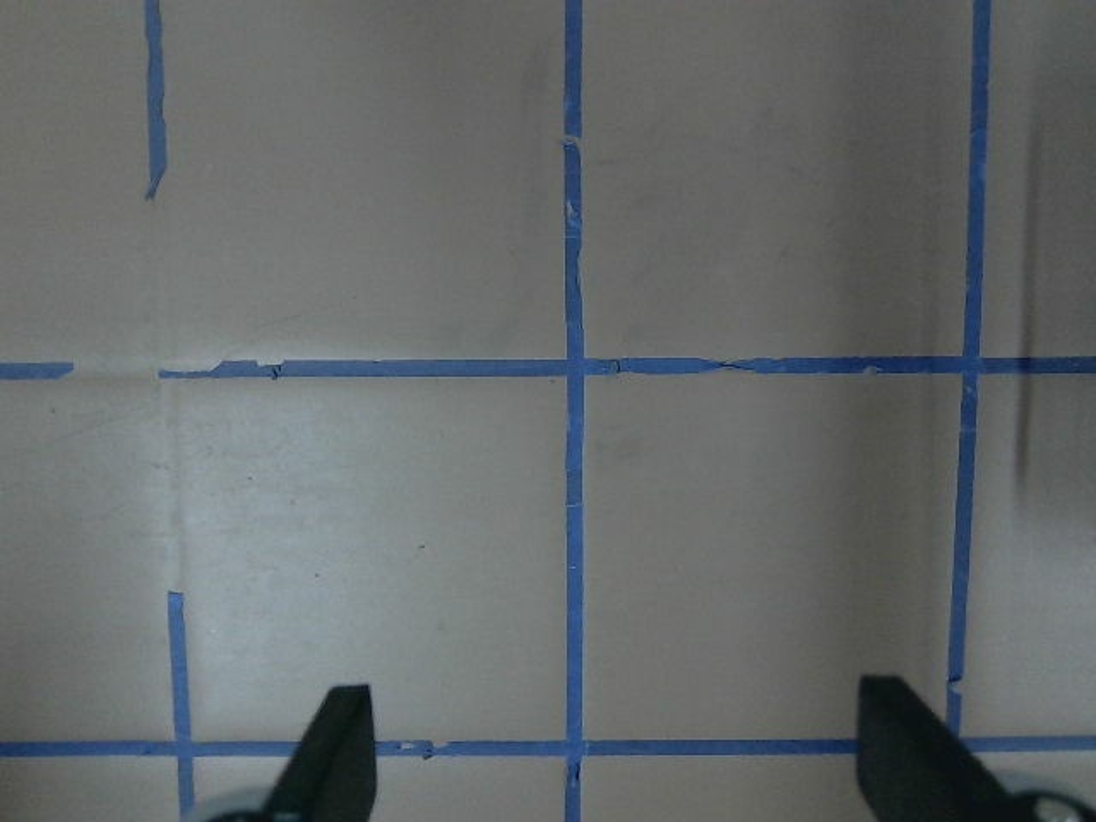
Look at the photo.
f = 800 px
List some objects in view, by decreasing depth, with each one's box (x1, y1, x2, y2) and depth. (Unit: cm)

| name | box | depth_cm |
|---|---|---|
| blue tape | [587, 740, 856, 757] | 50.0 |
| blue tape | [0, 740, 176, 759] | 50.0 |
| blue tape | [377, 740, 570, 759] | 50.0 |
| blue tape | [190, 742, 298, 759] | 49.9 |
| blue tape | [964, 736, 1096, 754] | 49.9 |
| blue tape | [168, 593, 195, 813] | 49.3 |
| blue tape | [0, 361, 75, 380] | 47.6 |
| blue tape | [586, 358, 728, 375] | 47.5 |
| blue tape | [728, 356, 968, 375] | 47.5 |
| blue tape | [980, 356, 1096, 375] | 47.5 |
| blue tape | [144, 0, 168, 200] | 46.2 |
| blue tape | [563, 0, 587, 822] | 45.6 |

